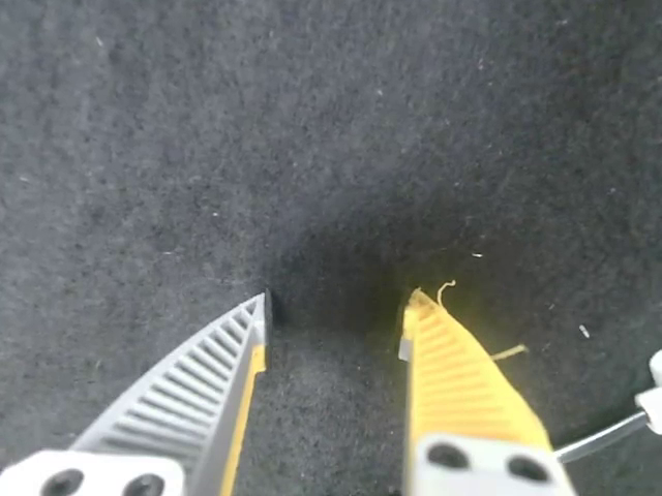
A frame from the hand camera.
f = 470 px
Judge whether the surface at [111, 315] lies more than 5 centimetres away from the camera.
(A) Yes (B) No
A

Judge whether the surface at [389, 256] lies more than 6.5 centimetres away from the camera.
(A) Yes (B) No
A

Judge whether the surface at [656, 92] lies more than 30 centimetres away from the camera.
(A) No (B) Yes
A

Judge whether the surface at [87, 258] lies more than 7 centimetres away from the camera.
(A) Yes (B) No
A

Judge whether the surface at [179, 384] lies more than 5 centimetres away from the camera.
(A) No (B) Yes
B

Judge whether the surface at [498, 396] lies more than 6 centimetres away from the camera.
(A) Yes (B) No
A

